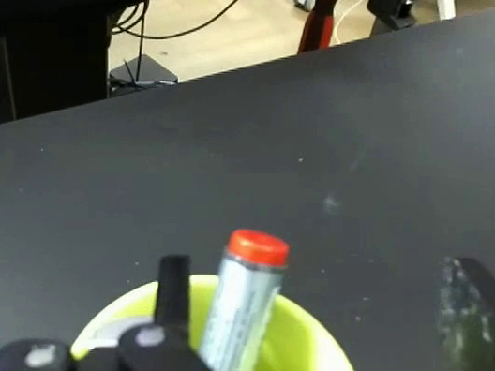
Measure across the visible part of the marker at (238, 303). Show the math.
True span: about 1.7 cm
Edge pixels: (213, 296), (270, 312)
Span in pixels = sqrt((270 - 213)^2 + (312 - 296)^2) = 59 px
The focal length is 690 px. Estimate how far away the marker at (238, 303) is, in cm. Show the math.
Depth = focal length * true span / span in pixels = 690 * 1.7 / 59 = 19.9 cm
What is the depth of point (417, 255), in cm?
35.5
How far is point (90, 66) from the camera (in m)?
0.532
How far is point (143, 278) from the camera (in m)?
0.329
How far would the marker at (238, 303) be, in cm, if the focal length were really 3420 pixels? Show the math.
Depth = focal length * true span / span in pixels = 3420 * 1.7 / 59 = 98.5 cm
